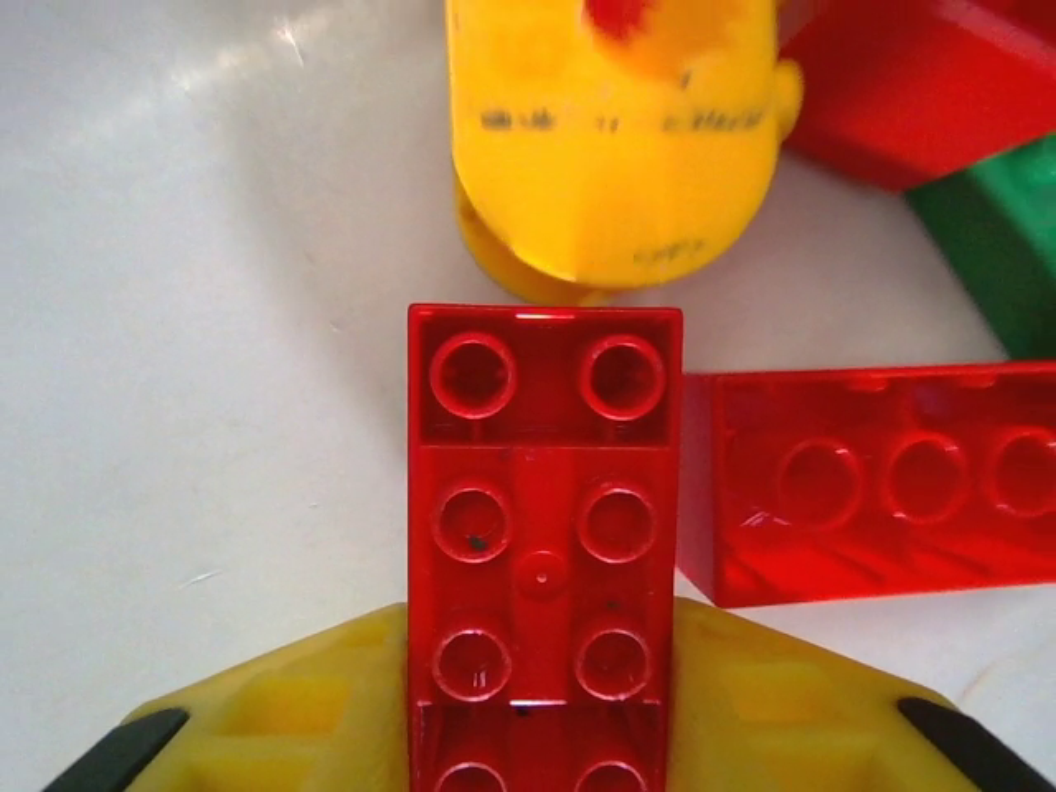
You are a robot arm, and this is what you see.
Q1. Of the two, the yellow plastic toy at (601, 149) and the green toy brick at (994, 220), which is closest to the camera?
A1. yellow plastic toy

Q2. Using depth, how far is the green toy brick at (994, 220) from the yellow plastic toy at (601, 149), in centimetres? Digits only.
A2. 6.6

